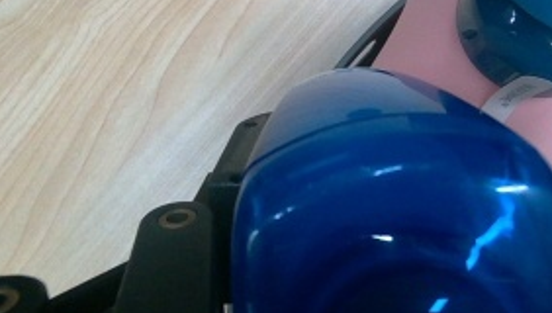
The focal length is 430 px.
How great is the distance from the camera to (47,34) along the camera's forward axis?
0.836 feet

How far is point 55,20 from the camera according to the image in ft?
0.835

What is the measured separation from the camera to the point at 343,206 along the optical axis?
0.213 feet

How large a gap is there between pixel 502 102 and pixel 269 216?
68 mm

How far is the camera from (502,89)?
0.305 feet

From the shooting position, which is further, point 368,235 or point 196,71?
point 196,71

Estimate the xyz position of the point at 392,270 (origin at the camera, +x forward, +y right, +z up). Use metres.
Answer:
(0.063, 0.017, -0.017)

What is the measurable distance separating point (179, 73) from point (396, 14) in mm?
122

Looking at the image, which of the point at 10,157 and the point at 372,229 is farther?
the point at 10,157

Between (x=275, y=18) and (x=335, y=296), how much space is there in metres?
0.187

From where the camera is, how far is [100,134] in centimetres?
24.4

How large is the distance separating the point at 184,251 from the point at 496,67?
0.073 meters

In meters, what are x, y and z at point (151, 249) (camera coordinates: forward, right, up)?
(0.074, -0.020, -0.015)

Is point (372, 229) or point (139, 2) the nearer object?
point (372, 229)

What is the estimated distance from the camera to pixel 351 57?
176mm

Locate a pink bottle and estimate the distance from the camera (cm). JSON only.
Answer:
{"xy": [451, 47], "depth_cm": 10.2}

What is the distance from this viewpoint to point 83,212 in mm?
243

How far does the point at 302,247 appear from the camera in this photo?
66 mm
